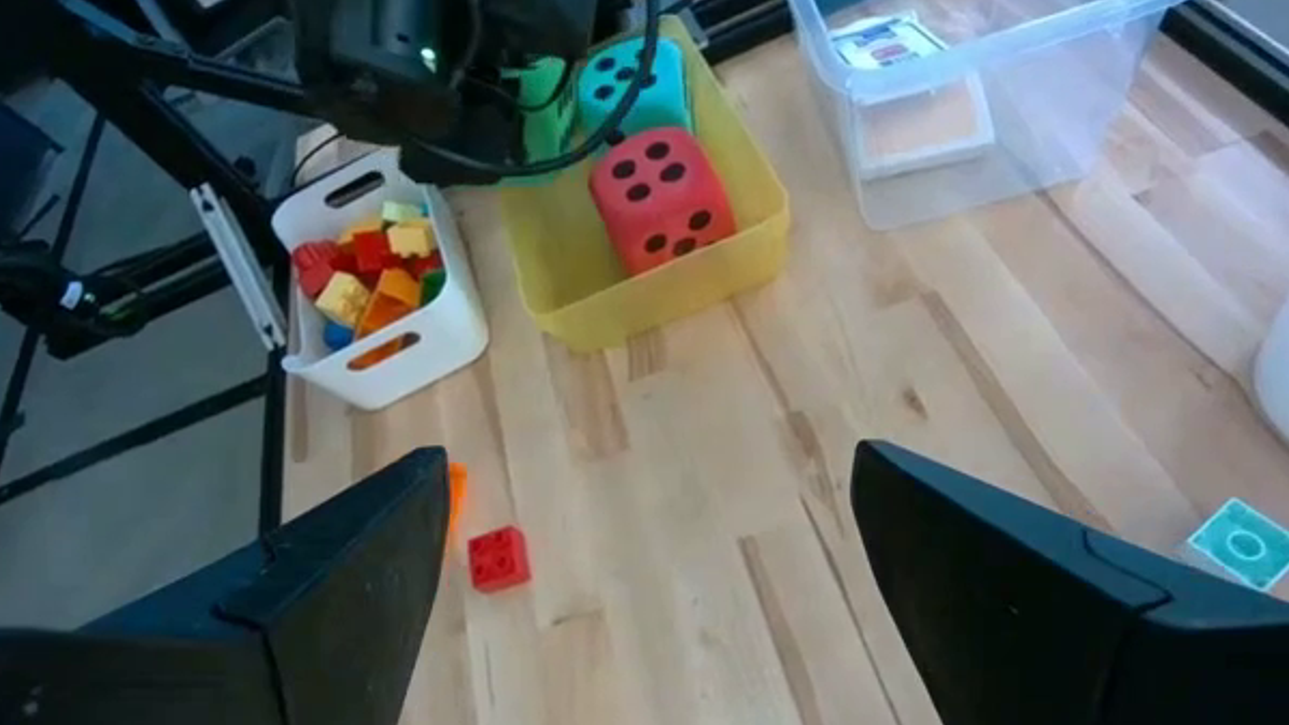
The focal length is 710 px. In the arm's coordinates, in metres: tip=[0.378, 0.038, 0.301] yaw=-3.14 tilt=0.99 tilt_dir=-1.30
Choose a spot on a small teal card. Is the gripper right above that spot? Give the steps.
Small teal card: at (1242, 541)
Where the gripper would land: (852, 717)
Error right in the picture ~ 0.183 m
Error up in the picture ~ 0.063 m
Picture right, in the arm's axes = (cos(yaw), sin(yaw)) = (cos(-3.14), sin(-3.14)) = (-1.000, -0.002)
Picture up, in the arm's axes = (-sin(yaw), cos(yaw)) = (0.002, -1.000)
Move = error right * picture right + error up * picture up = 0.183 * (-1.000, -0.002) + 0.063 * (0.002, -1.000) = (-0.183, -0.063) m
Target = tip + move = (0.378, 0.038) + (-0.183, -0.063) = (0.195, -0.025) m
Distance to move = sqrt((-0.183)**2 + (-0.063)**2) = 0.194 m
Lined up (within 0.02 m)? 0.194 >= 0.02, so no
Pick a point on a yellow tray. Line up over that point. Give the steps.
Yellow tray: at (592, 304)
Where the gripper would land: (852, 717)
Error right in the picture ~ -0.113 m
Error up in the picture ~ 0.239 m
Picture right, in the arm's axes = (cos(yaw), sin(yaw)) = (cos(-3.14), sin(-3.14)) = (-1.000, -0.002)
Picture up, in the arm's axes = (-sin(yaw), cos(yaw)) = (0.002, -1.000)
Move = error right * picture right + error up * picture up = -0.113 * (-1.000, -0.002) + 0.239 * (0.002, -1.000) = (0.113, -0.239) m
Target = tip + move = (0.378, 0.038) + (0.113, -0.239) = (0.491, -0.201) m
Distance to move = sqrt(0.113**2 + (-0.239)**2) = 0.264 m
Lined up already (within 0.02 m)? 0.264 >= 0.02, so no
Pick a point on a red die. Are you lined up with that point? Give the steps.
Red die: at (659, 196)
Where the gripper would land: (852, 717)
Error right in the picture ~ -0.058 m
Error up in the picture ~ 0.295 m
Picture right, in the arm's axes = (cos(yaw), sin(yaw)) = (cos(-3.14), sin(-3.14)) = (-1.000, -0.002)
Picture up, in the arm's axes = (-sin(yaw), cos(yaw)) = (0.002, -1.000)
Move = error right * picture right + error up * picture up = -0.058 * (-1.000, -0.002) + 0.295 * (0.002, -1.000) = (0.059, -0.295) m
Target = tip + move = (0.378, 0.038) + (0.059, -0.295) = (0.437, -0.257) m
Distance to move = sqrt(0.059**2 + (-0.295)**2) = 0.301 m
Lined up (within 0.02 m)? 0.301 >= 0.02, so no
